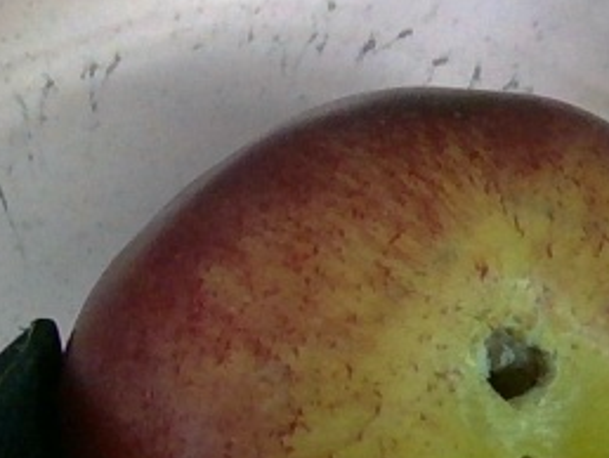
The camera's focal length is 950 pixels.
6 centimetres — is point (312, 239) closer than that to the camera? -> No
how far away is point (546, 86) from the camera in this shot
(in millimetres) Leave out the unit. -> 156
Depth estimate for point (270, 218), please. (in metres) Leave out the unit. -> 0.083
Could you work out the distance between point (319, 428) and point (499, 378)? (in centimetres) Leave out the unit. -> 1.5
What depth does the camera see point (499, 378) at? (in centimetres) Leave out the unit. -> 7.8
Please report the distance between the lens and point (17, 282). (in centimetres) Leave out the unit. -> 14.9
